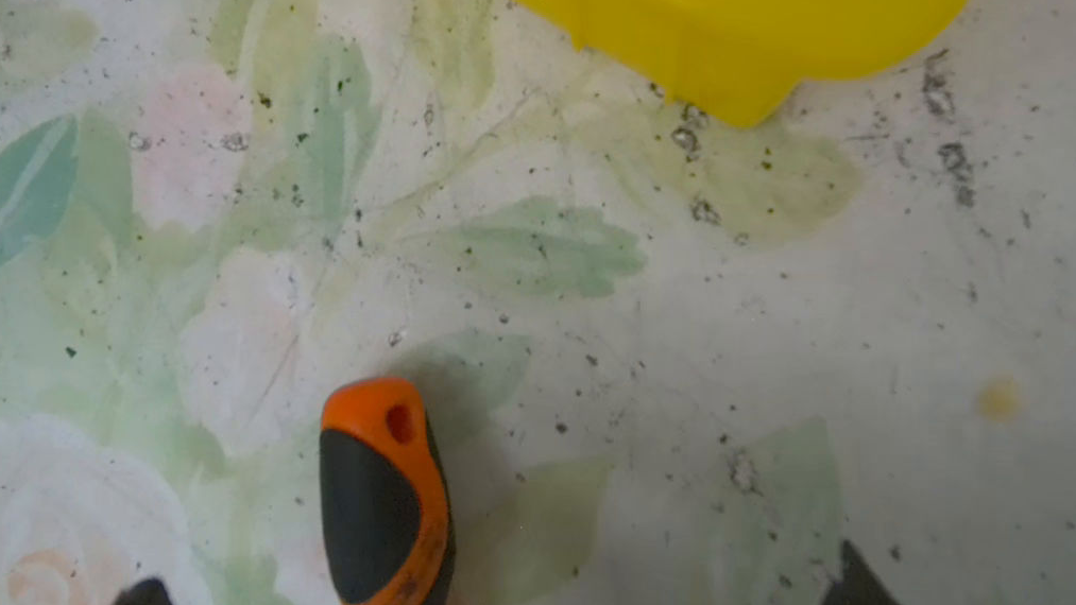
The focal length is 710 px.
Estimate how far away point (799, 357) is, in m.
0.147
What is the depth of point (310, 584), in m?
0.158
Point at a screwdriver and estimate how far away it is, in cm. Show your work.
Location: (389, 534)
Opposite edges: (342, 603), (448, 592)
Size in the image = √((448 − 342)² + (603 − 592)²) = 107 px
Actual size ≈ 2.0 cm
Depth = focal length × actual size / size in the image = 710 × 2.0 / 107 = 13.3 cm
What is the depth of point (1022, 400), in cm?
14.0
